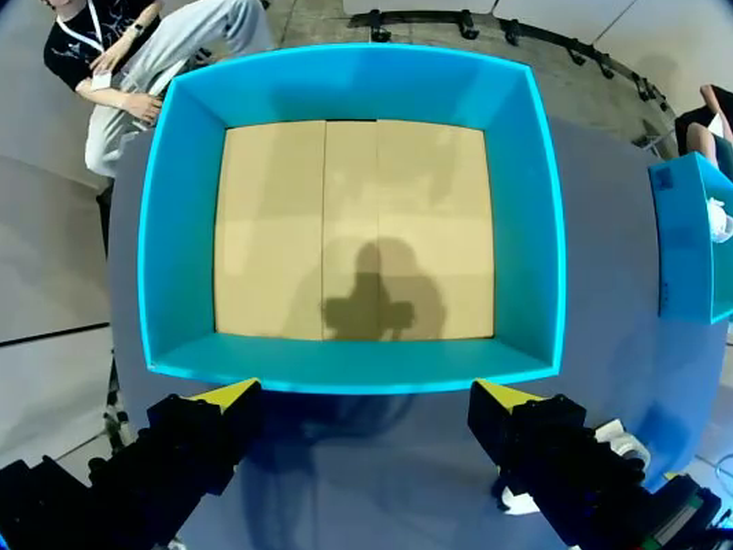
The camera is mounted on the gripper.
The surface at column 497, row 102 or the surface at column 139, row 318, farther from camera? Answer in a sentence. Answer: Checking the surface at column 497, row 102 against the surface at column 139, row 318, the farther from the camera turns out to be the surface at column 139, row 318.
The surface at column 601, row 248 or the shoebox at column 180, row 242, farther from camera? Answer in a sentence. Answer: Checking the surface at column 601, row 248 against the shoebox at column 180, row 242, the farther from the camera turns out to be the surface at column 601, row 248.
The surface at column 489, row 124 or the surface at column 363, row 55, farther from camera? Answer in a sentence. Answer: Checking the surface at column 489, row 124 against the surface at column 363, row 55, the farther from the camera turns out to be the surface at column 489, row 124.
Depth of the surface at column 262, row 85 from the viewer? Answer in a sentence. Answer: The camera is separated from the surface at column 262, row 85 by 9.9 inches.
From the camera, how far is the surface at column 394, row 250? Answer in a sentence. Answer: The camera sees the surface at column 394, row 250 at a depth of 13.3 inches.
How far apart are the shoebox at column 180, row 242 and the surface at column 363, row 55 in real space, point to point? Answer in a sentence. Answer: Measured point to point, the shoebox at column 180, row 242 and the surface at column 363, row 55 are 10.4 inches apart.
